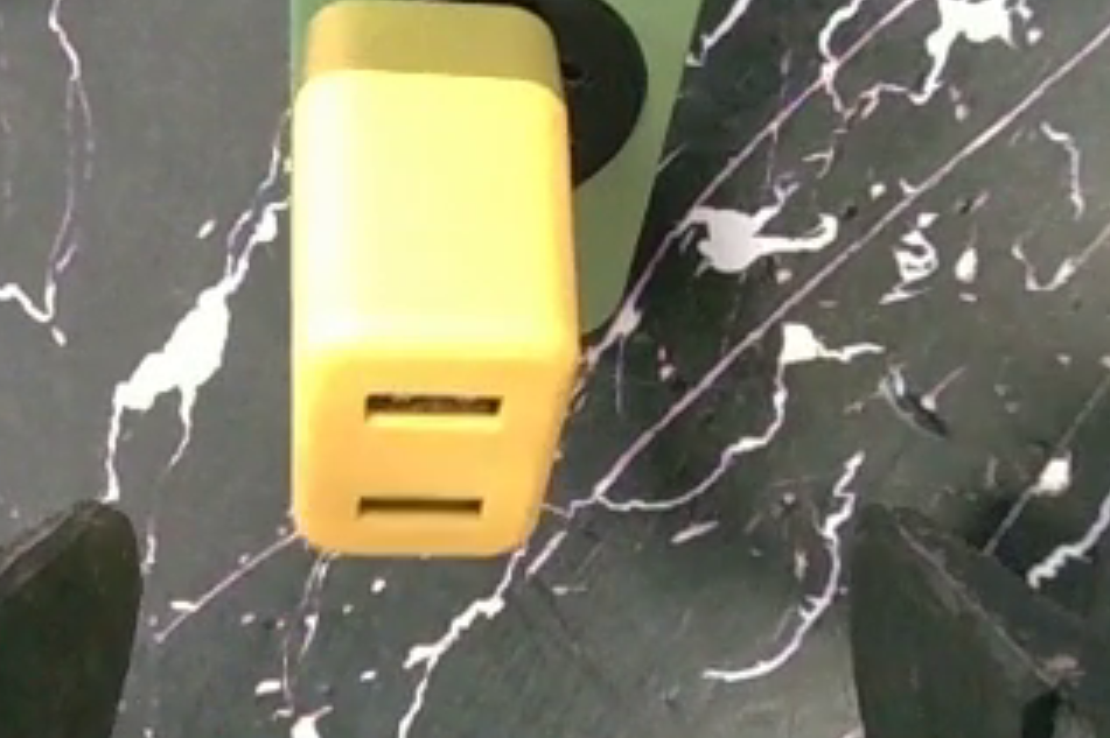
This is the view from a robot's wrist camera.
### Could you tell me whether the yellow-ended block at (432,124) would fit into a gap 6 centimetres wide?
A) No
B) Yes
B

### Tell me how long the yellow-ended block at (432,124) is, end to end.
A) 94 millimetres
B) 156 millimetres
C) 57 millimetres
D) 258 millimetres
C

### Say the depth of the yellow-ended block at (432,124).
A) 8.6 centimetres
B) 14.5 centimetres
B

